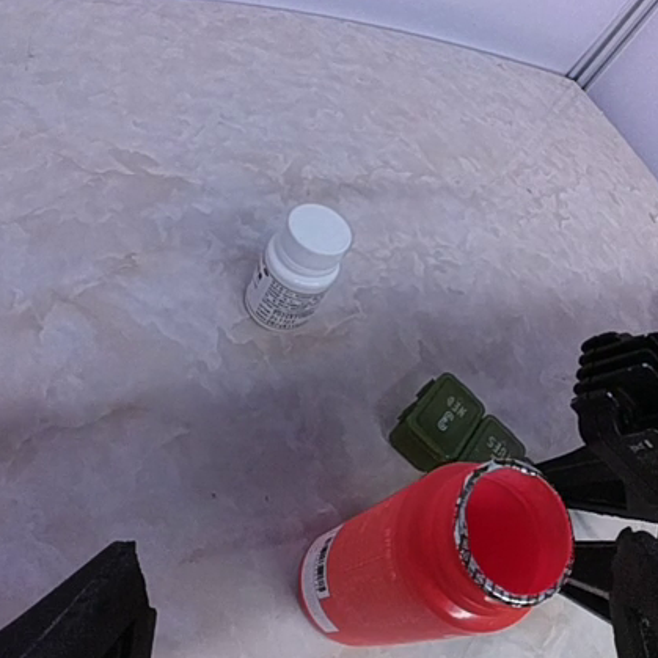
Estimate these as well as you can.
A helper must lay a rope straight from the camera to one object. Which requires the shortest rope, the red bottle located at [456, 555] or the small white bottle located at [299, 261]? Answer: the red bottle
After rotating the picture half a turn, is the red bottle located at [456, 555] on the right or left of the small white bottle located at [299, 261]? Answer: left
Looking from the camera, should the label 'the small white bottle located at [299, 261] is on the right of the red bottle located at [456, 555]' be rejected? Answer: yes
